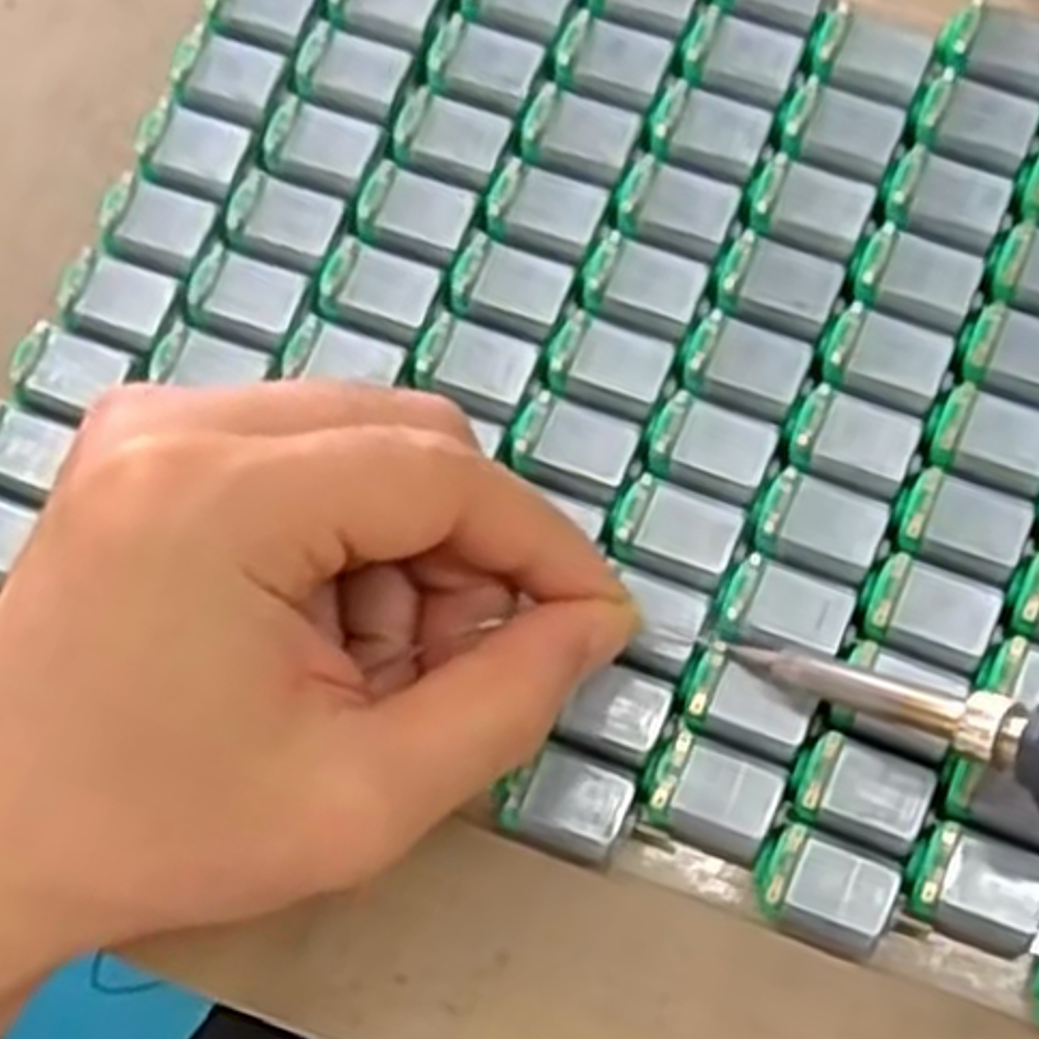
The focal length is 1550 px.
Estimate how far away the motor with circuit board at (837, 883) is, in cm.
30.0
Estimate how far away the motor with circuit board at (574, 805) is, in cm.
30.8
